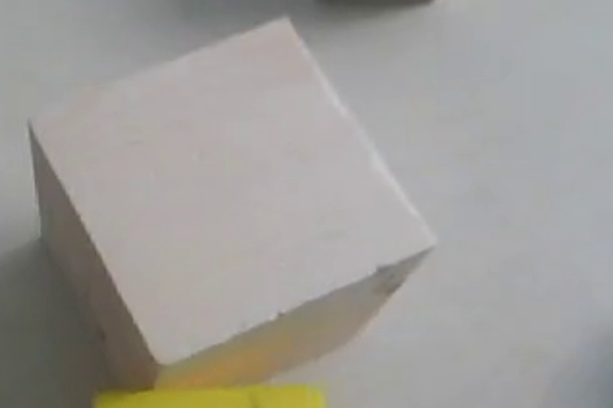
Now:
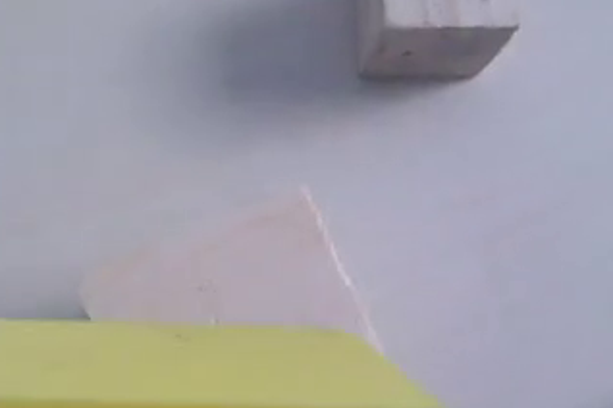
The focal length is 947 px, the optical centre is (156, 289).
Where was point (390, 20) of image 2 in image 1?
out of view
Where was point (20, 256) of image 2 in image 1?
out of view
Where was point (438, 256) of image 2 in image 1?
[420, 172]
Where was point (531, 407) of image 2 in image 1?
[542, 322]
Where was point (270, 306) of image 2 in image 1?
[262, 141]
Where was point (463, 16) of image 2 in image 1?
out of view
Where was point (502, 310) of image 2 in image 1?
[496, 224]
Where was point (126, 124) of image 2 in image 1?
[70, 47]
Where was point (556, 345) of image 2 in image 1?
[558, 257]
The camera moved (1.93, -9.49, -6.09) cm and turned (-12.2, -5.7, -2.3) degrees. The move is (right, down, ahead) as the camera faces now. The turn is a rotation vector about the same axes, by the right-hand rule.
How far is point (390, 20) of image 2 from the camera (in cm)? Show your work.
Match in image 1: out of view, so can't triangulate
Estimated depth ≈ 34.2 cm
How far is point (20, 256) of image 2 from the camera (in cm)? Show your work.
Match in image 1: out of view, so can't triangulate
Estimated depth ≈ 37.7 cm
